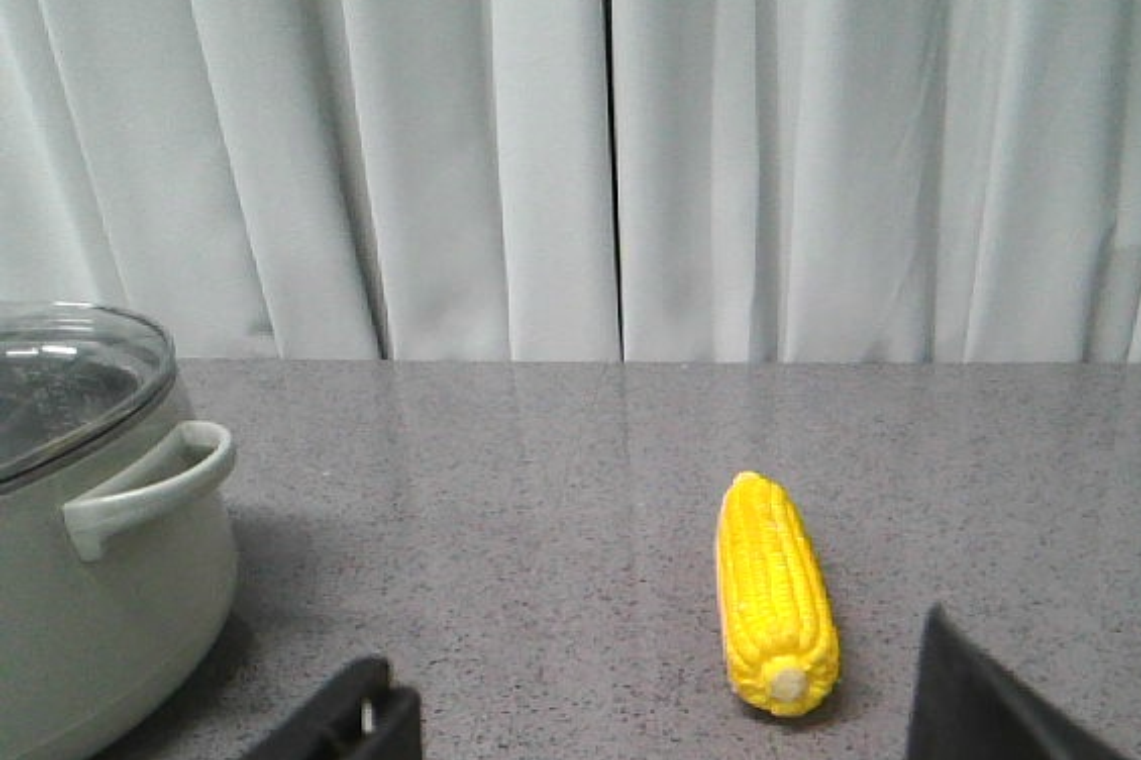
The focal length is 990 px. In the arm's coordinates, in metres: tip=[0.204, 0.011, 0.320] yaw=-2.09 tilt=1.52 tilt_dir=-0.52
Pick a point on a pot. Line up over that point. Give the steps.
Pot: pixel (118, 556)
Going straight down, the gripper lands: below the image
Gap right in the image: about -0.210 m
Gap up in the image: about 0.234 m
Image right, in the arm's axes = (cos(yaw), sin(yaw)) = (cos(-2.09), sin(-2.09)) = (-0.496, -0.868)
Image up, in the arm's axes = (-sin(yaw), cos(yaw)) = (0.868, -0.496)
Move = gap right * image right + gap up * image up = -0.210 * (-0.496, -0.868) + 0.234 * (0.868, -0.496) = (0.307, 0.066) m
New position = tip + move = (0.204, 0.011) + (0.307, 0.066) = (0.511, 0.077) m
Length of the move = sqrt(0.307^2 + 0.066^2) = 0.314 m
Lined up before moving (within 0.02 m)? 0.314 >= 0.02, so no
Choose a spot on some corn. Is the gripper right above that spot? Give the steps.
Corn: pixel (774, 607)
Going straight down, the gripper lands: below the image
Gap right in the image: about 0.039 m
Gap up in the image: about 0.257 m
Image right, in the arm's axes = (cos(yaw), sin(yaw)) = (cos(-2.09), sin(-2.09)) = (-0.496, -0.868)
Image up, in the arm's axes = (-sin(yaw), cos(yaw)) = (0.868, -0.496)
Move = gap right * image right + gap up * image up = 0.039 * (-0.496, -0.868) + 0.257 * (0.868, -0.496) = (0.204, -0.161) m
New position = tip + move = (0.204, 0.011) + (0.204, -0.161) = (0.408, -0.150) m
Length of the move = sqrt(0.204^2 + (-0.161)^2) = 0.260 m
Lined up (within 0.02 m)? 0.260 >= 0.02, so no
